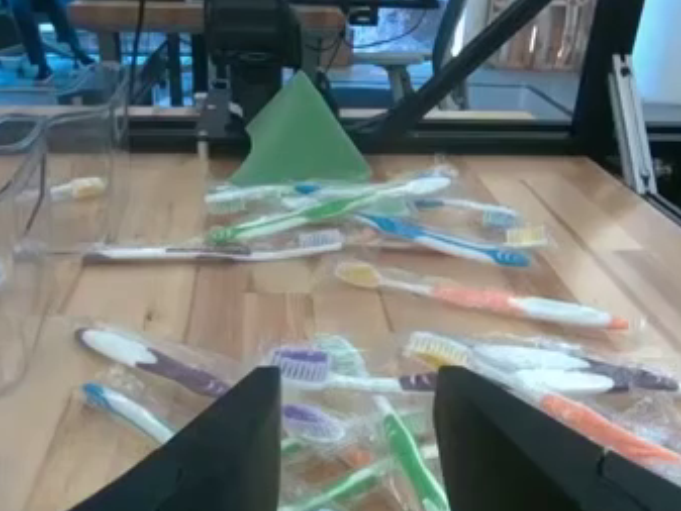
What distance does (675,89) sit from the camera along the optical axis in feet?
13.197

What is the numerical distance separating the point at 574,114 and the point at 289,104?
316 millimetres

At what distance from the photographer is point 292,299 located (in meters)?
0.423

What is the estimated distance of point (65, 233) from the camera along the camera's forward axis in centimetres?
49.5

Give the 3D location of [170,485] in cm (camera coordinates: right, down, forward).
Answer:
(-1.7, 2.3, 6.3)

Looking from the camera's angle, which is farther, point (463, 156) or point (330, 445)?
point (463, 156)

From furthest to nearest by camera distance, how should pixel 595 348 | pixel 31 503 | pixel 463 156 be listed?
1. pixel 463 156
2. pixel 595 348
3. pixel 31 503

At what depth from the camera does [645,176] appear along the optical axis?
652 millimetres

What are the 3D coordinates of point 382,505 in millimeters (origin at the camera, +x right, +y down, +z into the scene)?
(17, 103, 265)

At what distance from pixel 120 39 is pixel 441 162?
1.611m

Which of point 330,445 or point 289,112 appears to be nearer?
point 330,445

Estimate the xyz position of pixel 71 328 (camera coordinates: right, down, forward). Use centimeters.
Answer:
(-16.0, 4.3, 38.0)

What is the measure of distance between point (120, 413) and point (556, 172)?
0.521 m

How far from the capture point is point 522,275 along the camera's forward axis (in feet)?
1.546

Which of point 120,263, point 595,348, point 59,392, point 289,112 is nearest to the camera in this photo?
point 59,392

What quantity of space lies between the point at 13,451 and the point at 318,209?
0.300m

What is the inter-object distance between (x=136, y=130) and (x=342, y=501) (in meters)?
0.547

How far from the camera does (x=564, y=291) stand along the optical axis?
0.453m

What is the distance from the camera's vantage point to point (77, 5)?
1.891m

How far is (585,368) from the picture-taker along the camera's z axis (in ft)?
1.127

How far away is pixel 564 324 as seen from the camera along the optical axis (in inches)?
16.18

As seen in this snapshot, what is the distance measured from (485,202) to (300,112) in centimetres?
19.0
